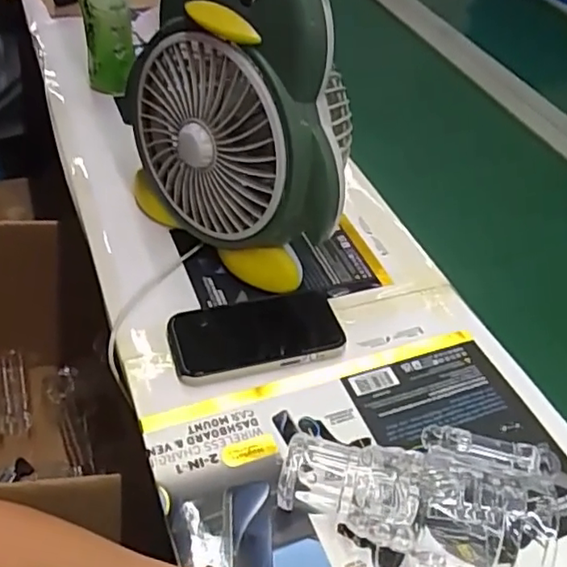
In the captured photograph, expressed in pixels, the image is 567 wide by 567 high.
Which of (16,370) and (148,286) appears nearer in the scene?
(148,286)

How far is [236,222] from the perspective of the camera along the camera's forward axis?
578mm

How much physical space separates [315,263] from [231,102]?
19.6cm

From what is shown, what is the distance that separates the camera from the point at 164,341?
1.772ft

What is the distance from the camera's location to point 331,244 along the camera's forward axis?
664mm

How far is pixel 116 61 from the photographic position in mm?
835

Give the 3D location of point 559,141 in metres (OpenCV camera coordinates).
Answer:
(0.473, -0.243, 1.073)

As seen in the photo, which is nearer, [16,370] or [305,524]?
[305,524]

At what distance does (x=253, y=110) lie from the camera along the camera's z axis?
511mm

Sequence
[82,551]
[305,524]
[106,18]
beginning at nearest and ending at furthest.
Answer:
1. [82,551]
2. [305,524]
3. [106,18]

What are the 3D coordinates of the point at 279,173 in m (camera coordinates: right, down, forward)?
(-0.004, -0.093, 0.529)

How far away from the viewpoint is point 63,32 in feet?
3.283

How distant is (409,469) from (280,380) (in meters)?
0.155

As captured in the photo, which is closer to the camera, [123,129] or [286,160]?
[286,160]

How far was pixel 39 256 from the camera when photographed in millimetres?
898

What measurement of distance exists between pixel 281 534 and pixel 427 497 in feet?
0.353

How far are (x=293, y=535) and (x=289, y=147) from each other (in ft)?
1.026

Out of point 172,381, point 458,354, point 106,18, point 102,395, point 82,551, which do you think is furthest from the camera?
point 102,395

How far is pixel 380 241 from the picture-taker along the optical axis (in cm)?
69.0

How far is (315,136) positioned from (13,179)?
97.2 centimetres

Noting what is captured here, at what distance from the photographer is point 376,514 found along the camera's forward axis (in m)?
0.410

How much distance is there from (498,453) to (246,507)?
0.187 meters

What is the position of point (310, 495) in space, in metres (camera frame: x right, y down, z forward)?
(0.018, 0.148, 0.427)
